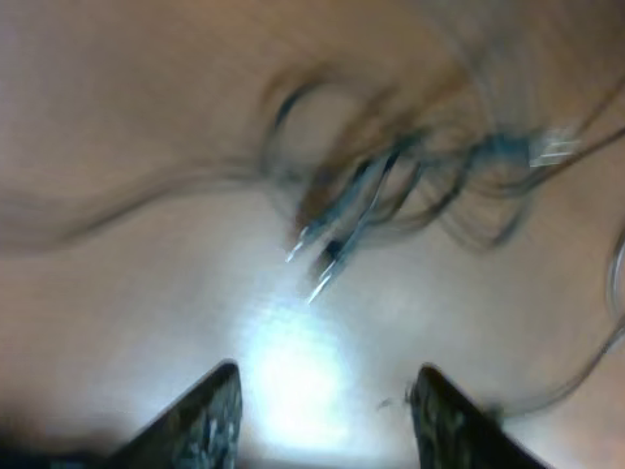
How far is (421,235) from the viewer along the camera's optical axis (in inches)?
9.25

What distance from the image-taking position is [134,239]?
0.192 metres

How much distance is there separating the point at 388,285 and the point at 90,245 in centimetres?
15.3

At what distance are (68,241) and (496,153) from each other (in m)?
0.214

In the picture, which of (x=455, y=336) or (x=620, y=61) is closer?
(x=620, y=61)

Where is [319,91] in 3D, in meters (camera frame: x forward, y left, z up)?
(0.186, -0.003, 0.063)

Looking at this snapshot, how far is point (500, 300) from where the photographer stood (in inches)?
10.93

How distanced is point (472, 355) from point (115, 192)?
0.248 meters

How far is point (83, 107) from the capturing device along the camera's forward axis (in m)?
0.165

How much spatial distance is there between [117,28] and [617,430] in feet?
1.782

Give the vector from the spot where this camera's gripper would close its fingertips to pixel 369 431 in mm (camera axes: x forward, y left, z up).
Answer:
(202, -36, -107)

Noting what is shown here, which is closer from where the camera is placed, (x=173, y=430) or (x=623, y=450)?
(x=173, y=430)

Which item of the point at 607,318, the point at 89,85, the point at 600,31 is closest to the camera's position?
the point at 89,85

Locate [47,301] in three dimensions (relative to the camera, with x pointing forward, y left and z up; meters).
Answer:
(0.194, 0.117, -0.030)

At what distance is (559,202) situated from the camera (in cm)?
25.5

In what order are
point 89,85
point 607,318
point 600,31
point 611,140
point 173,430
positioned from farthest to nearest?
point 607,318, point 611,140, point 600,31, point 89,85, point 173,430

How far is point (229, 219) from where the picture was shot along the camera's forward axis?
200mm

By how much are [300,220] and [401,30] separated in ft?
0.323

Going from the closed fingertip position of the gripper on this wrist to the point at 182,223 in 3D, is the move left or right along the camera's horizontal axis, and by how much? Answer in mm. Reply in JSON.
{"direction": "left", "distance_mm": 63}

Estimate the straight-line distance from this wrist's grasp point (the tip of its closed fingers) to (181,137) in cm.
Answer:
12.6

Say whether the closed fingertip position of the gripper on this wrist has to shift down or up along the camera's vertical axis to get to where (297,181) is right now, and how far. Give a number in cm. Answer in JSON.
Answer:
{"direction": "up", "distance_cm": 5.9}

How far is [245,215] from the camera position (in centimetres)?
20.1

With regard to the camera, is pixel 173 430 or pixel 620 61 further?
pixel 620 61

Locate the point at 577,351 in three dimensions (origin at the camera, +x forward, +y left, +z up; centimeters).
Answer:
(33.1, -21.7, -9.6)

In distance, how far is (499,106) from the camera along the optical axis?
21.4 cm

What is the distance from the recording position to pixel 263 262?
0.215 m

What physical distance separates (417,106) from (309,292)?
11.1cm
